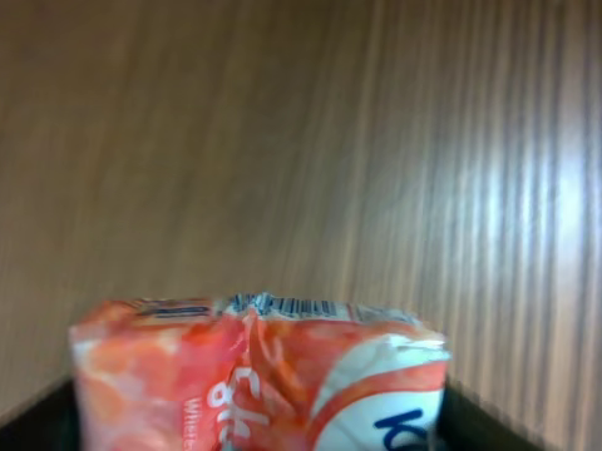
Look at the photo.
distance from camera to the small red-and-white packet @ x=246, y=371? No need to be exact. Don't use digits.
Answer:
Three inches
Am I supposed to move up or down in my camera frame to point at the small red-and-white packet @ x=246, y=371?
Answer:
Up
